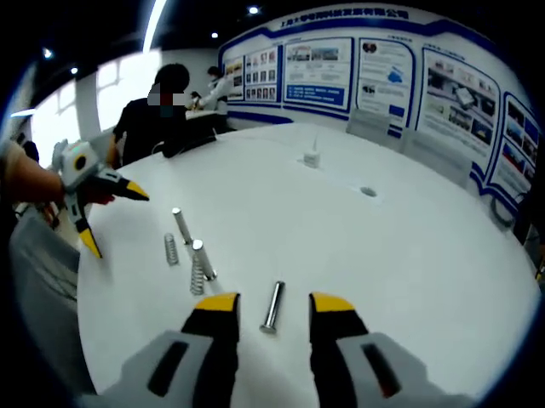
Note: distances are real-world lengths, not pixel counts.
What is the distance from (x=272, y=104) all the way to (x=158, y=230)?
10.376 feet

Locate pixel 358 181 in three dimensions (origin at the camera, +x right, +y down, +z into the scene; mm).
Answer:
(208, -71, 407)

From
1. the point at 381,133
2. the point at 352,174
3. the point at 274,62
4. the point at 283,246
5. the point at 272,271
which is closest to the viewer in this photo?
the point at 272,271

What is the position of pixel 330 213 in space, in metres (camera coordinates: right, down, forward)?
(0.096, 0.006, 0.299)

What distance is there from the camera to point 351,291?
0.595 ft

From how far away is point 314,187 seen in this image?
37.1 centimetres

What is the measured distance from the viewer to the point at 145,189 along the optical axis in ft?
1.178

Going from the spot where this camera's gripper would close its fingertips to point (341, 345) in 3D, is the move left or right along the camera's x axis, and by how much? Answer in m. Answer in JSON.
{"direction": "right", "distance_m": 0.022}

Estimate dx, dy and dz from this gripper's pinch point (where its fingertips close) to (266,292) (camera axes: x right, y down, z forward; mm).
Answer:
(-13, 30, 57)

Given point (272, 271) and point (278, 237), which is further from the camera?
point (278, 237)

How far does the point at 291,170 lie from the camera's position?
437 millimetres

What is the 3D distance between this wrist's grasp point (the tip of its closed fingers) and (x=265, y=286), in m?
0.071

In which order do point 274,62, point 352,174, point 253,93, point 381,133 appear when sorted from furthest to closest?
point 253,93, point 274,62, point 381,133, point 352,174

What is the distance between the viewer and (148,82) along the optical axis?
2.502 meters

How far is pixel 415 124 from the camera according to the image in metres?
1.268

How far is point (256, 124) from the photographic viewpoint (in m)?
3.322

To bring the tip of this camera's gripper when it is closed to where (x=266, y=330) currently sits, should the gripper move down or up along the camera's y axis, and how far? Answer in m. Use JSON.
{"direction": "down", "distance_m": 0.053}

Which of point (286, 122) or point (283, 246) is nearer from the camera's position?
point (283, 246)

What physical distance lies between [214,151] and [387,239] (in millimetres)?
557

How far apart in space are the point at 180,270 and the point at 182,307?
53 millimetres

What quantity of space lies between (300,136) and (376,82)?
1.619 m

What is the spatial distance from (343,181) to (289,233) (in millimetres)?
223

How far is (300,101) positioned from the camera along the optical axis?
2.315 m

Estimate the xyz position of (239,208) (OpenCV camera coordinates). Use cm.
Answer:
(-6.2, -0.2, 30.5)

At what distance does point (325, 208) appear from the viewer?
31.0cm

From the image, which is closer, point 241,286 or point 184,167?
point 241,286

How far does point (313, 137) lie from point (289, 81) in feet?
7.432
